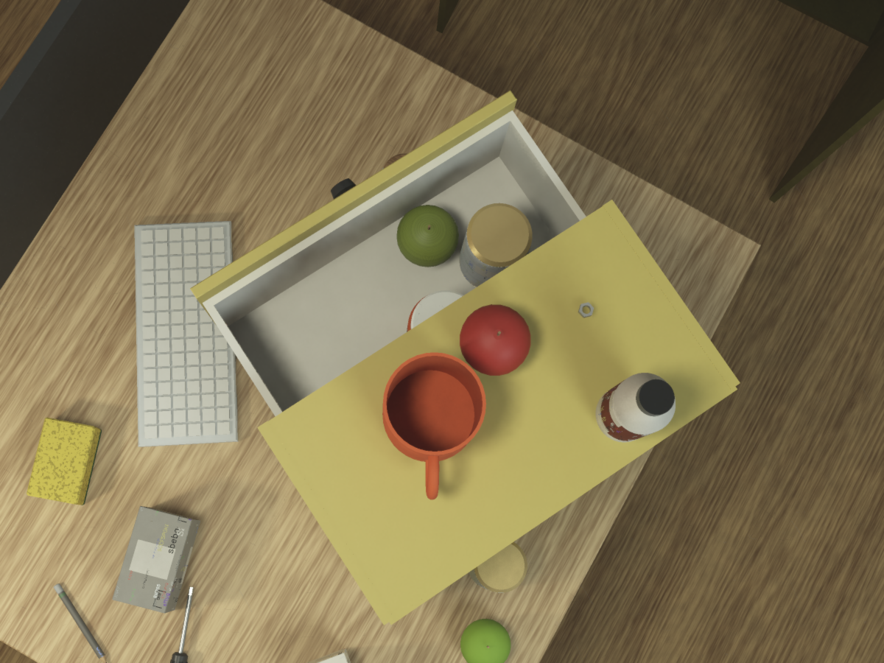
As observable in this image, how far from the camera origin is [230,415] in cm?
161.2

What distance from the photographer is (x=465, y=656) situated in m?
1.548

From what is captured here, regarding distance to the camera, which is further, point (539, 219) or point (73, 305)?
point (73, 305)

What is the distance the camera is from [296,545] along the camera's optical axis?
1601 mm

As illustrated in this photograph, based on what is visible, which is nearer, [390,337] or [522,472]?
[522,472]

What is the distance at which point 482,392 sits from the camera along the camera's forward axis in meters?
1.054

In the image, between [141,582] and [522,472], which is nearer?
[522,472]

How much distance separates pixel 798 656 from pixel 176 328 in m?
1.505

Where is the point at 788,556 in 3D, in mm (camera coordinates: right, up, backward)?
(708, -460, -2481)

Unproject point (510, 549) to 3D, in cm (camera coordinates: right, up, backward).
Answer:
(8.5, -26.9, -149.4)

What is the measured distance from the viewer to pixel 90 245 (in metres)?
1.655

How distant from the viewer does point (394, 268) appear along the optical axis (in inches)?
52.25

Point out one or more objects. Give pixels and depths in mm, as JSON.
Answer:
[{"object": "can", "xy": [493, 241], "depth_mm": 1212}, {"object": "keyboard", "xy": [182, 337], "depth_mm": 1626}]

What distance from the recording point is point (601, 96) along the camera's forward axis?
2.630 meters

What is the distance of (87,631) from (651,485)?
128.6 centimetres

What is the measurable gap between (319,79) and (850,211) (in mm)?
1389

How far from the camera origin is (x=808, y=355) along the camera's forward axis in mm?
2556

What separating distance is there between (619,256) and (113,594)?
775 mm
